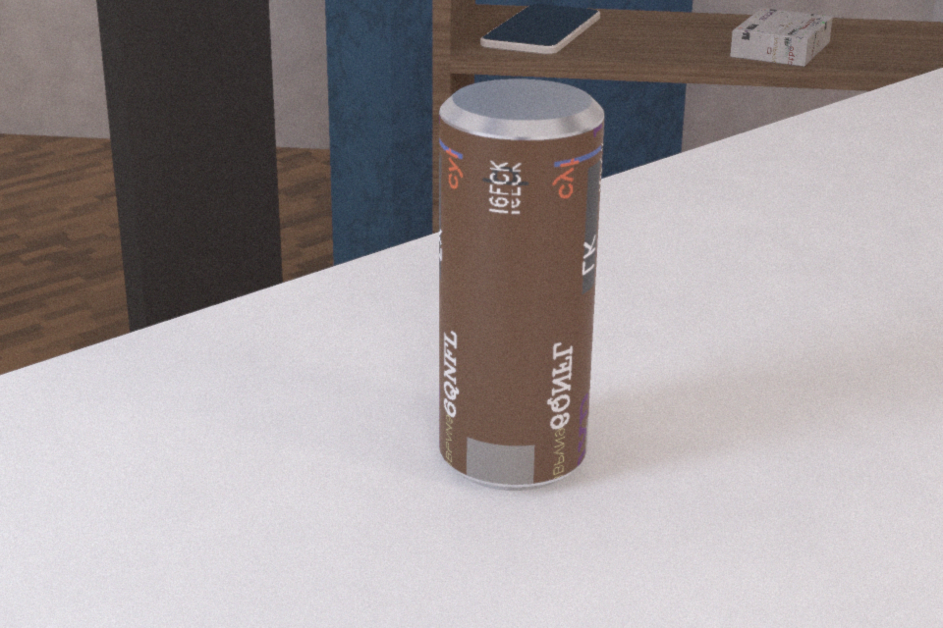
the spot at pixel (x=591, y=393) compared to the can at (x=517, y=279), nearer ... The can at (x=517, y=279).
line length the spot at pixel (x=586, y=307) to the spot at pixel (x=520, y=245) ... 4 centimetres.
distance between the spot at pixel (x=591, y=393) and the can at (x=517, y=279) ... 12 centimetres.
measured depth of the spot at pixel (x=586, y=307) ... 48 centimetres.
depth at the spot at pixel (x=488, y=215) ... 46 centimetres.
